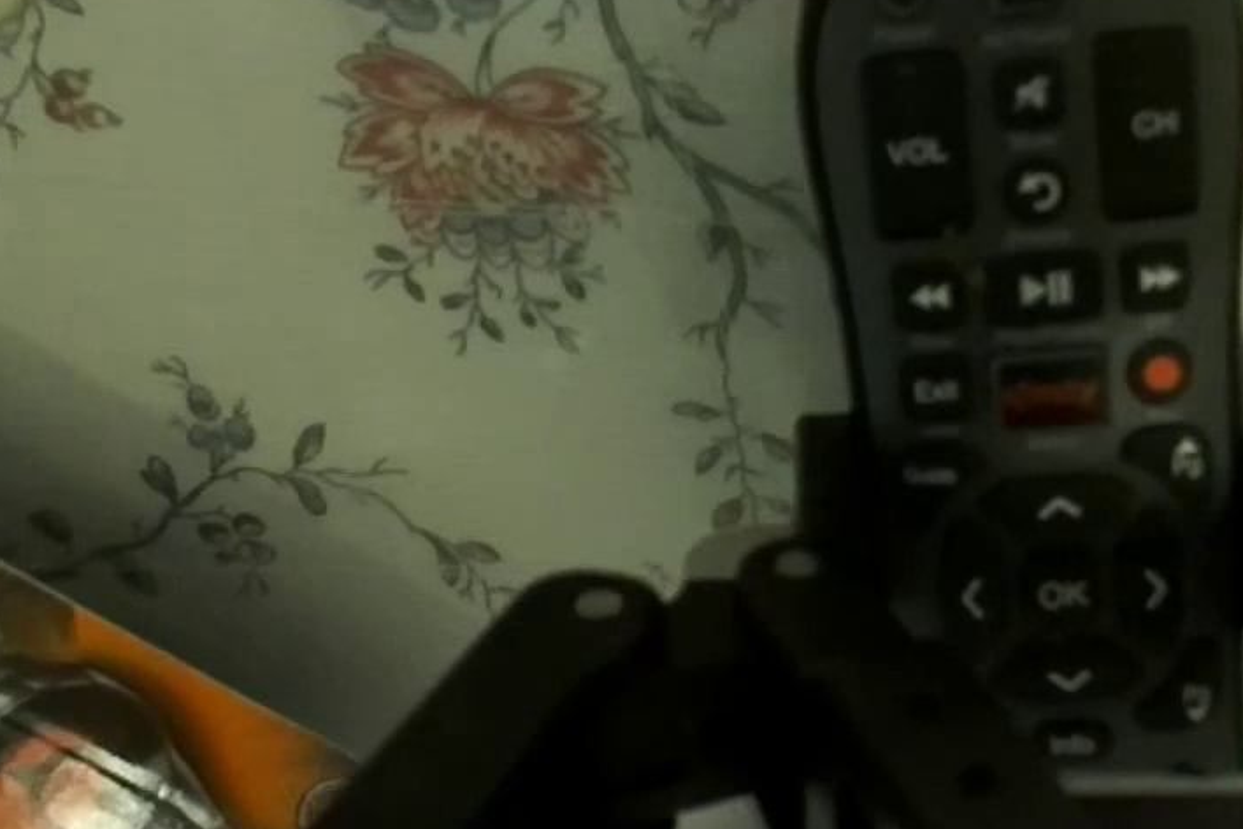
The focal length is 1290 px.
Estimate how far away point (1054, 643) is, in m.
0.158
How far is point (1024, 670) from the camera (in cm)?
16.0
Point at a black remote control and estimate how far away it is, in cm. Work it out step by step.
Position in the image: (1026, 21)
Endpoints: (841, 296), (1238, 299)
Apparent size = √((1238 − 841)² + (299 − 296)²) = 397 px
Real size ≈ 4.4 cm
Distance from the camera = focal length × real size / apparent size = 1290 × 4.4 / 397 = 14.3 cm
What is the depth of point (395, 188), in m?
0.178
